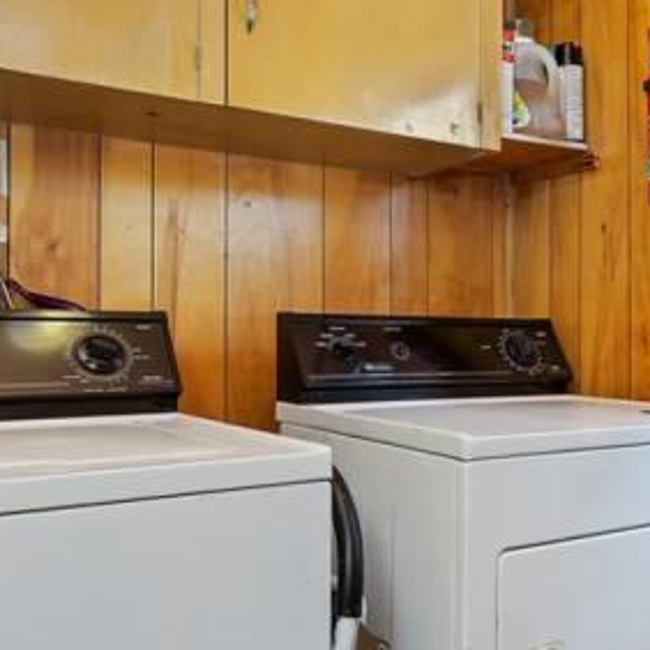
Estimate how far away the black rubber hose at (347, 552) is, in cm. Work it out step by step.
Opposite edges: (341, 472), (345, 618)
Physical size ~ 22.2 cm
Size in pixels = sqrt((345 - 341)**2 + (618 - 472)**2) = 146 px
Focal length ~ 850 px
Depth = focal length * physical size / size in pixels = 850 * 22.2 / 146 = 129.2 cm
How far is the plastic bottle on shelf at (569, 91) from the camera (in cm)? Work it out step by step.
Opposite edges: (565, 40), (580, 142)
Physical size ~ 24.9 cm
Size in pixels = sqrt((580 - 565)**2 + (142 - 40)**2) = 103 px
Depth = focal length * physical size / size in pixels = 850 * 24.9 / 103 = 205.5 cm
